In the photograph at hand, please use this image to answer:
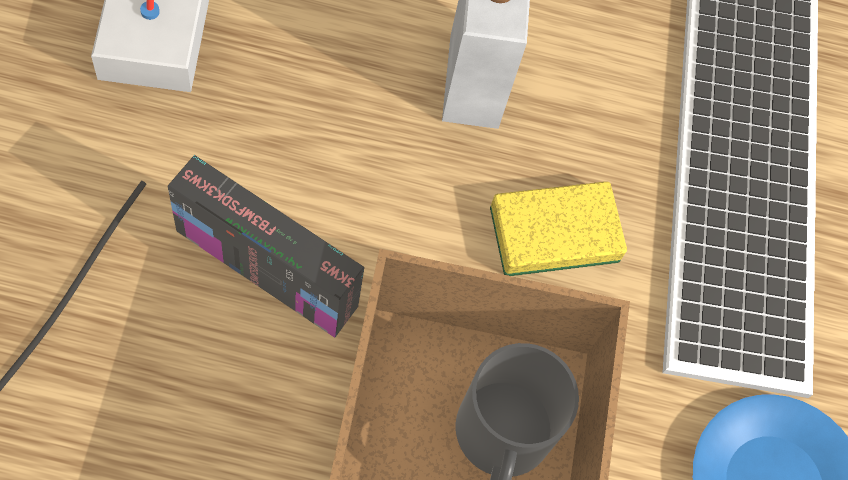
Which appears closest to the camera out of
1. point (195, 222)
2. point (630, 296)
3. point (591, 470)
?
point (591, 470)

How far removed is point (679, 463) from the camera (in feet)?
3.414

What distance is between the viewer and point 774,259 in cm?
110.7

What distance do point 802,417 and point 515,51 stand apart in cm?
39.6

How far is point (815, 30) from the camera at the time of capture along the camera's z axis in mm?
1216

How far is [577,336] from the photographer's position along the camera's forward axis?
1.035 metres

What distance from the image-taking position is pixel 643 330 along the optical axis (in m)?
1.085

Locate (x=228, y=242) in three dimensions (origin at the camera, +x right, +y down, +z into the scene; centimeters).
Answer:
(-16.1, 0.2, 101.6)

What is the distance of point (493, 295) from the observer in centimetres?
98.7

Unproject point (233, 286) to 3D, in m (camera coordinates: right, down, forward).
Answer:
(-0.164, 0.040, 1.062)

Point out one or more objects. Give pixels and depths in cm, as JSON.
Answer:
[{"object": "box", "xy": [265, 246], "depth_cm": 97.9}]

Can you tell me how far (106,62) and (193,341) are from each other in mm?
265

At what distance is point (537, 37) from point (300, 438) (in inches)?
17.90

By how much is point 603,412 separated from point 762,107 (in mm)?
390

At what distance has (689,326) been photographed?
1.073 m

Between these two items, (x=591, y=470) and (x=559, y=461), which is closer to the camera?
(x=591, y=470)

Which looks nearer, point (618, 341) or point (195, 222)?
point (618, 341)

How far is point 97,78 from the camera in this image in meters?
1.123
